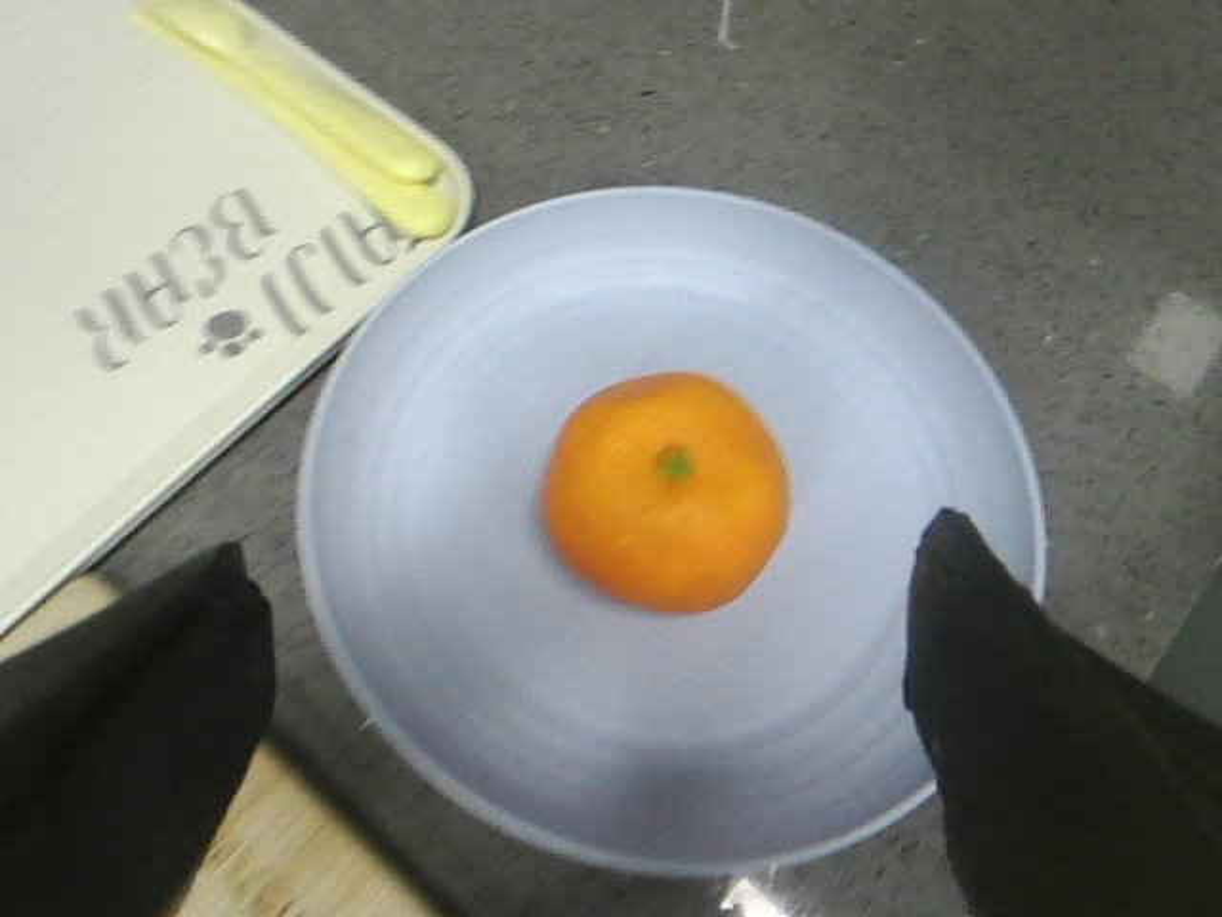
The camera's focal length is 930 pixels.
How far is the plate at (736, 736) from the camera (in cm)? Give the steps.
Real size ≈ 21.8 cm
Edge pixels: (496, 826), (827, 227)
Size in pixels = √((827 − 496)² + (826 − 227)²) = 684 px
Distance = focal length × real size / size in pixels = 930 × 21.8 / 684 = 29.6 cm
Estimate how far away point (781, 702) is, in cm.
28.4
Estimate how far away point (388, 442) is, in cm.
30.5
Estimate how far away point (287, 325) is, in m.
0.336
